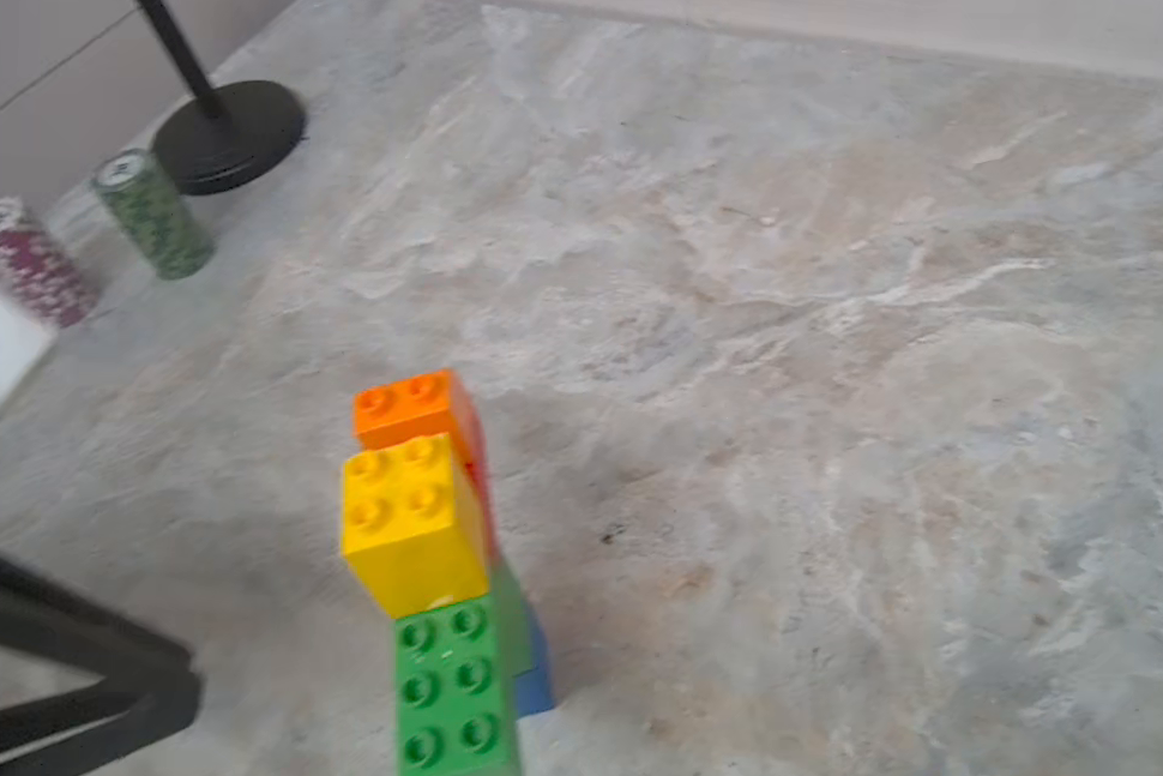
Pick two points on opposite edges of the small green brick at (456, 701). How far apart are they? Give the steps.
Physical size ≈ 3.4 cm
Edge pixels: (397, 708), (513, 696)
Apparent size = √((513 - 397)² + (708 - 696)²) = 117 px
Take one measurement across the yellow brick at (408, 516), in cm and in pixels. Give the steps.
Physical size ≈ 4.7 cm
Edge pixels: (390, 448), (432, 607)
Apparent size = √((432 - 390)² + (607 - 448)²) = 164 px
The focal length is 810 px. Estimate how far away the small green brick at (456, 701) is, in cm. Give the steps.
Distance = focal length × physical size / apparent size = 810 × 3.4 / 117 = 23.5 cm
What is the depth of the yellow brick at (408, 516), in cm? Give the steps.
Distance = focal length × physical size / apparent size = 810 × 4.7 / 164 = 23.2 cm
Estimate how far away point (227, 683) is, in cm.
36.3
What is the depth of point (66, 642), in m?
0.236
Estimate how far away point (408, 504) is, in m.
0.228
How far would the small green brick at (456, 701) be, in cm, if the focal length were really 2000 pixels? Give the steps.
Distance = focal length × physical size / apparent size = 2000 × 3.4 / 117 = 58.1 cm
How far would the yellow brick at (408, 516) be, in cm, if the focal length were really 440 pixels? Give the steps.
Distance = focal length × physical size / apparent size = 440 × 4.7 / 164 = 12.6 cm
